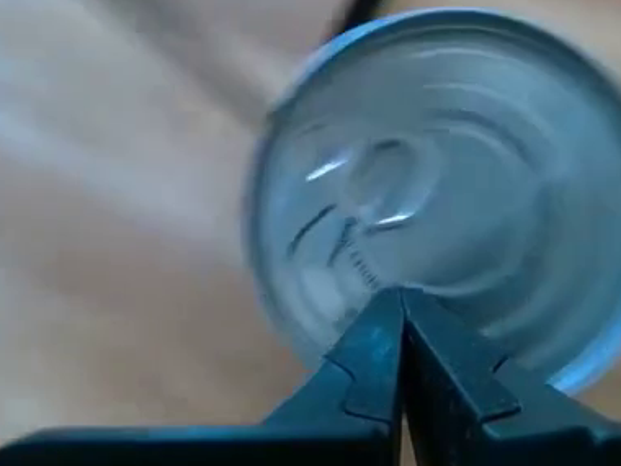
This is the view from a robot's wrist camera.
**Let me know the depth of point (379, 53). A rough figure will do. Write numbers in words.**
Twelve centimetres

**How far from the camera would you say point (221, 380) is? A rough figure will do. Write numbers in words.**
Fourteen centimetres

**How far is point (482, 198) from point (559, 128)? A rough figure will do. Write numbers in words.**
Two centimetres

